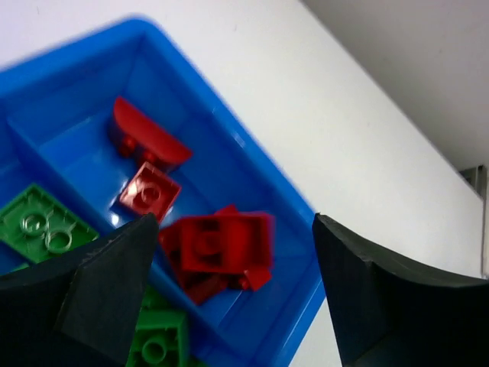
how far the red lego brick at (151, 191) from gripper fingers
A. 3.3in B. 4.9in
A.

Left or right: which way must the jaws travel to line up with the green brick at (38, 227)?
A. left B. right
A.

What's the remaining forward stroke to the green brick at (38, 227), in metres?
0.008m

